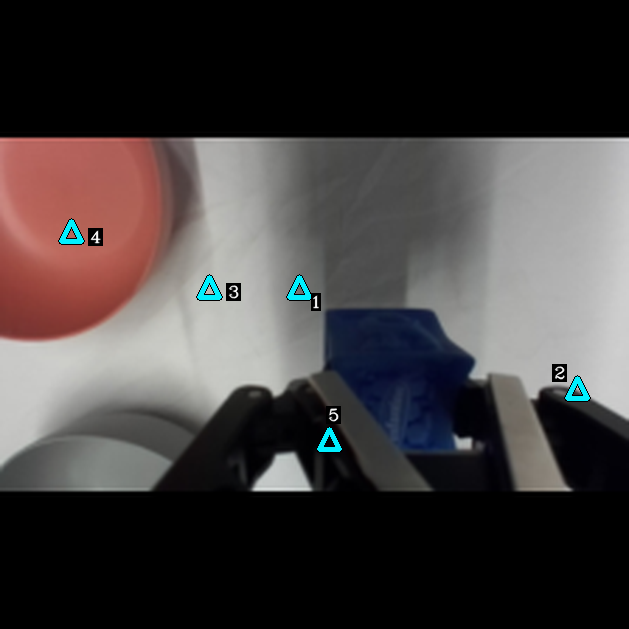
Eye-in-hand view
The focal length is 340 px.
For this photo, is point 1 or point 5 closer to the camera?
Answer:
point 5
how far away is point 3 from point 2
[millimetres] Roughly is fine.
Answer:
275 mm
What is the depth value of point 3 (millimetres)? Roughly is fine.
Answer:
236 mm
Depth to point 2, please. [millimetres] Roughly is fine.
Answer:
248 mm
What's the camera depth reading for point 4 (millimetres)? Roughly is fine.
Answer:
229 mm
